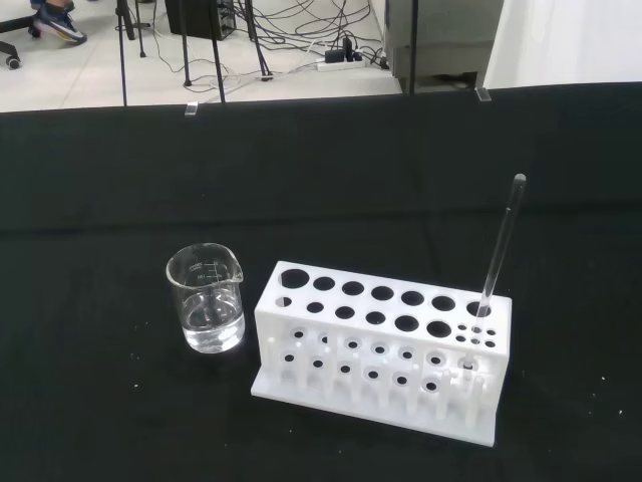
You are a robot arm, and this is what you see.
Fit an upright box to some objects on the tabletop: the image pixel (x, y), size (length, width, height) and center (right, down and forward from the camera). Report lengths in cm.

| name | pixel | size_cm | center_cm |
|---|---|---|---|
| white test tube rack | [412, 355] | [22.5, 9.8, 9.0] | [5.5, 10.3, 58.0] |
| glass beaker | [205, 278] | [7.1, 6.7, 9.8] | [-11.5, 6.0, 63.1] |

